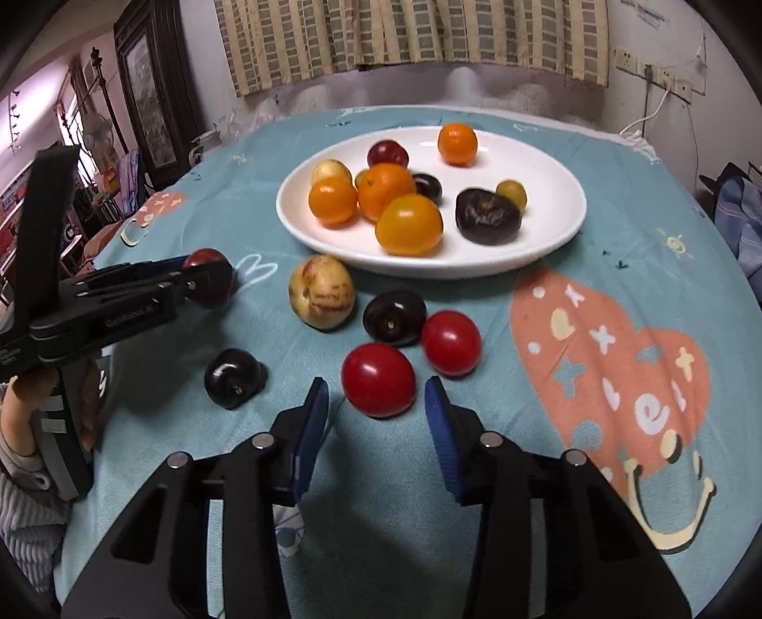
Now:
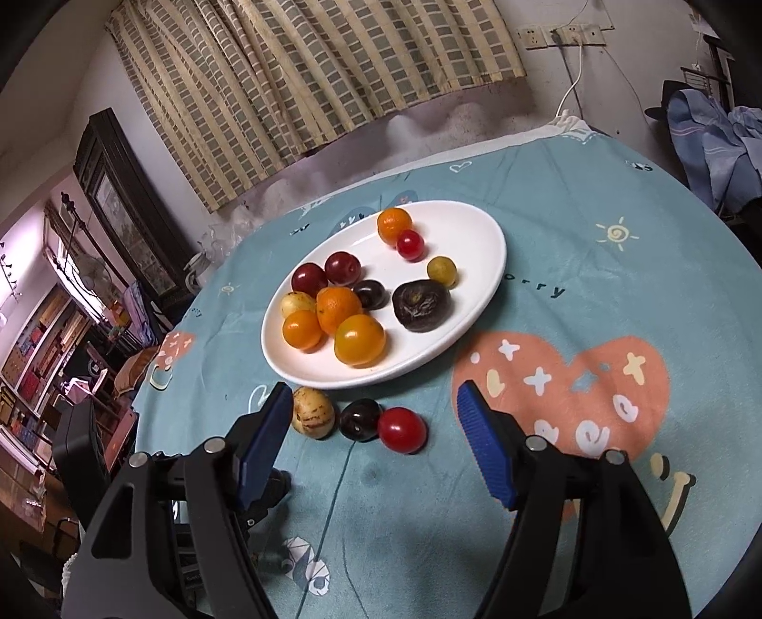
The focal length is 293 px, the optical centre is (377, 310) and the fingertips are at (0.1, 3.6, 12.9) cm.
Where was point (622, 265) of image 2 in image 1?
[681, 270]
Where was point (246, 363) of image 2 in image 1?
[242, 229]
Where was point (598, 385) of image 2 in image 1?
[661, 363]
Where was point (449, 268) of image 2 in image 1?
[522, 195]
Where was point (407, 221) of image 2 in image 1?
[474, 141]
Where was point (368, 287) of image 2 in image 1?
[426, 181]
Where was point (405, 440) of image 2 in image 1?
[457, 355]
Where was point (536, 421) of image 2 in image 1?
[602, 378]
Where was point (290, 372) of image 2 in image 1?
[310, 236]
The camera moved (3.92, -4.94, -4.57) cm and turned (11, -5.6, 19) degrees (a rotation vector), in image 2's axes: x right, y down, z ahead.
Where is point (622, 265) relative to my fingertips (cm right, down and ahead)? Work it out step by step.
In image 1: (681, 270)
Lens distortion: too large to triangulate
Depth ~ 16.8 cm
Right of the camera ~ 19.3 cm
Down from the camera ~ -3.6 cm
From the fingertips = (right, down, depth) - fingertips = (19.3, -3.6, 16.8) - (0.1, 3.6, 12.9) = (19.2, -7.2, 3.9) cm
Between the fingers? no
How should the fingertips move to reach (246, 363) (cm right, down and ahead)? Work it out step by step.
In image 1: (242, 229)
Lens distortion: too large to triangulate
Depth ~ 32.1 cm
Right of the camera ~ -15.5 cm
Down from the camera ~ 6.2 cm
From the fingertips = (right, down, depth) - fingertips = (-15.5, 6.2, 32.1) - (0.1, 3.6, 12.9) = (-15.6, 2.6, 19.2) cm
Between the fingers? no
